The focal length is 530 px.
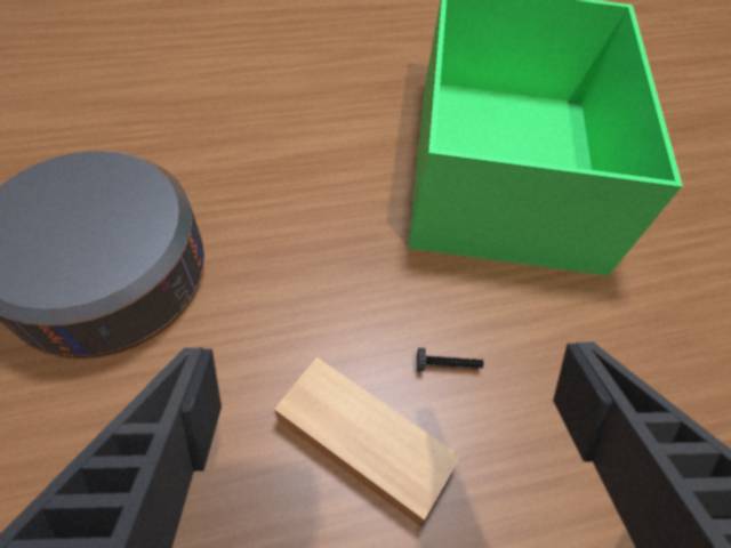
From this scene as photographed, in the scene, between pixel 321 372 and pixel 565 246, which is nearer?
pixel 321 372

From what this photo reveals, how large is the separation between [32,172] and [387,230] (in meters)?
0.154

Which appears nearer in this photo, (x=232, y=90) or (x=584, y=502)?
(x=584, y=502)

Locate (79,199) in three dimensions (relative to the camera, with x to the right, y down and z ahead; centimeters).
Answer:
(-11.4, -3.0, 21.0)

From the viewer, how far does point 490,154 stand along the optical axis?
0.929 feet

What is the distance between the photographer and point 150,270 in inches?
7.64

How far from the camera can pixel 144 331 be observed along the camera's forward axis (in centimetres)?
20.8

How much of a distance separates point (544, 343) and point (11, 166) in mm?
269

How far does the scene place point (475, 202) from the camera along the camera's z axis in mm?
218

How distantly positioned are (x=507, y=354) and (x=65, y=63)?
296 millimetres

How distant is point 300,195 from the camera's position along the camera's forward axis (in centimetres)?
26.4

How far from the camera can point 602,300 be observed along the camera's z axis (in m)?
0.240

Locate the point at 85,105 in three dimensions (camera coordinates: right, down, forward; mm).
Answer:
(-154, -93, 290)

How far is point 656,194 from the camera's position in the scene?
20.1 centimetres

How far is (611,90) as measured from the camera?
270 millimetres

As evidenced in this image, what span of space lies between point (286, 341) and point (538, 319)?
0.363ft

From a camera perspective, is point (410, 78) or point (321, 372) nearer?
point (321, 372)
